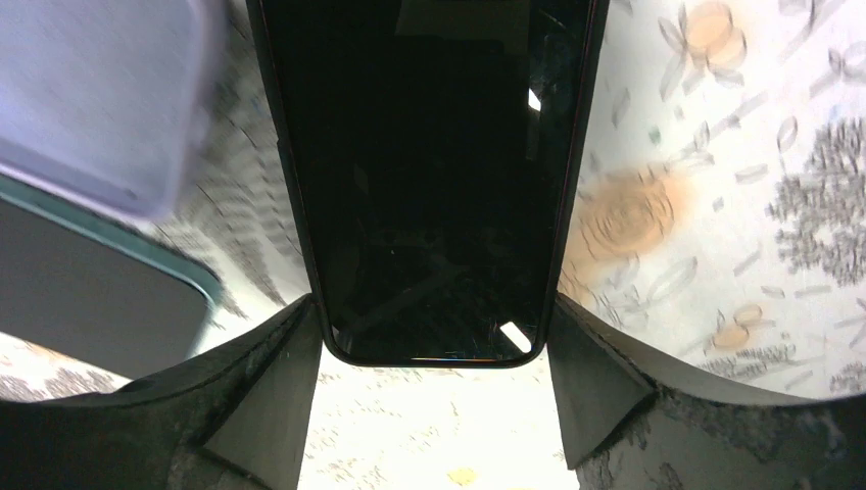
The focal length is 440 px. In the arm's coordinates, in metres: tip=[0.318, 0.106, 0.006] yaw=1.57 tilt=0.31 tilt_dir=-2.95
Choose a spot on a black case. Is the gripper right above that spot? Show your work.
Black case: at (429, 174)
Spot straight below the gripper: (434, 304)
Error right in the image: about 0.001 m
Error up in the image: about 0.054 m
Image right, in the arm's axes = (cos(yaw), sin(yaw)) = (cos(1.57), sin(1.57)) = (0.001, 1.000)
Image up, in the arm's axes = (-sin(yaw), cos(yaw)) = (-1.000, 0.001)
Move = error right * image right + error up * image up = 0.001 * (0.001, 1.000) + 0.054 * (-1.000, 0.001) = (-0.054, 0.001) m
Goal = tip + move = (0.318, 0.106) + (-0.054, 0.001) = (0.264, 0.107) m
Length of the move = sqrt((-0.054)^2 + 0.001^2) = 0.054 m
Lined up (within 0.02 m)? 0.054 >= 0.02, so no
